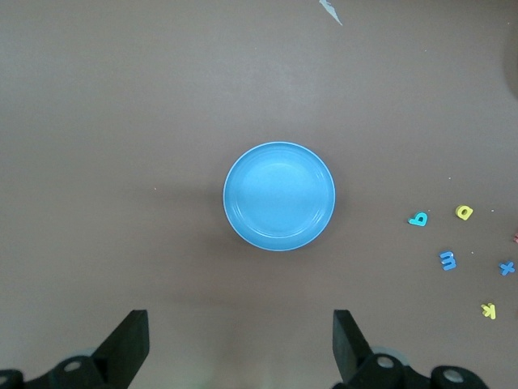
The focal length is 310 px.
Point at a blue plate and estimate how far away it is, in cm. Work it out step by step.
Position in the image: (279, 196)
Edge pixels: (222, 196), (335, 196)
Span in the image = 335 - 222 = 113 px
True span ~ 19.8 cm
Distance = focal length * true span / span in the image = 310 * 19.8 / 113 = 54.3 cm
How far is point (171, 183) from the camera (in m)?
0.569
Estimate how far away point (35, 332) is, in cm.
62.9
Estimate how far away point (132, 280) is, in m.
0.607
